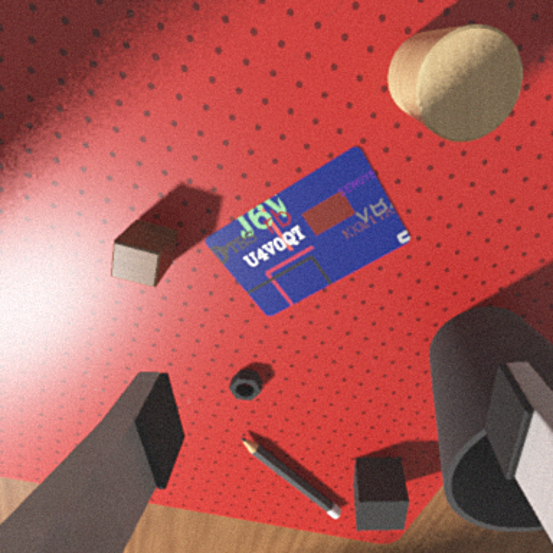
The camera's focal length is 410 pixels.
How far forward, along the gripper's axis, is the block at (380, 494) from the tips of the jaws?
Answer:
0.079 metres.
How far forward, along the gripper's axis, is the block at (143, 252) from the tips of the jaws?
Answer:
0.075 metres.
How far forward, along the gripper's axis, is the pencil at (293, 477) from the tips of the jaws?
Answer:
0.099 metres.
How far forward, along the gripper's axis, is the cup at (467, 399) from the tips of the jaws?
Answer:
0.043 metres.
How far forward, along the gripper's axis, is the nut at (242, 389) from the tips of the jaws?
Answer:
0.100 metres.
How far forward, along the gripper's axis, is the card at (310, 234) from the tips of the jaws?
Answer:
0.101 metres.
